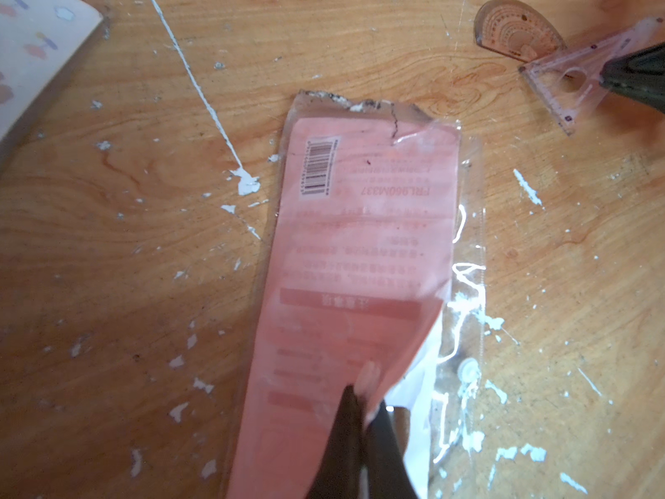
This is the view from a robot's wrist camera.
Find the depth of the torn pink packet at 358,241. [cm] 11.9 centimetres
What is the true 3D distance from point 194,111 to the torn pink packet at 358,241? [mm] 97 millimetres
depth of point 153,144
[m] 0.130 metres
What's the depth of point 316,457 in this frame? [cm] 10.5 centimetres
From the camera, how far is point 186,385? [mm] 115 millimetres
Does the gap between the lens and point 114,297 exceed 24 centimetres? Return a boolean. false
